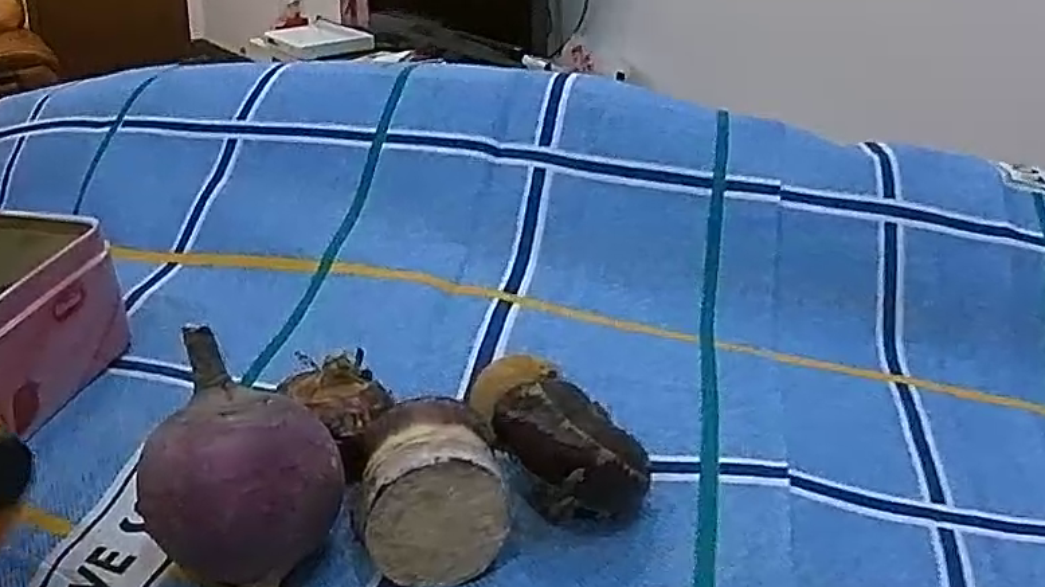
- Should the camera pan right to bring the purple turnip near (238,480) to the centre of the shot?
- No.
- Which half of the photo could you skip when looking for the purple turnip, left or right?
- Right.
